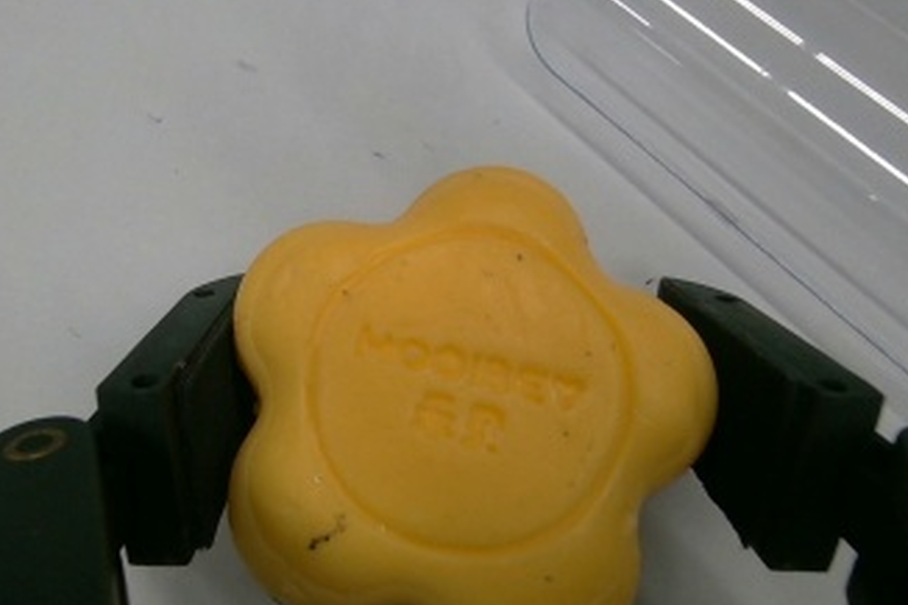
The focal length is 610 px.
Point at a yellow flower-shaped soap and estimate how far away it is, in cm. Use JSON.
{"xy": [483, 386], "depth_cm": 7.1}
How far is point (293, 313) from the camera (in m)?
0.075
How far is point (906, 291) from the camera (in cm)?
11.3
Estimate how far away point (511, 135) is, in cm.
12.5
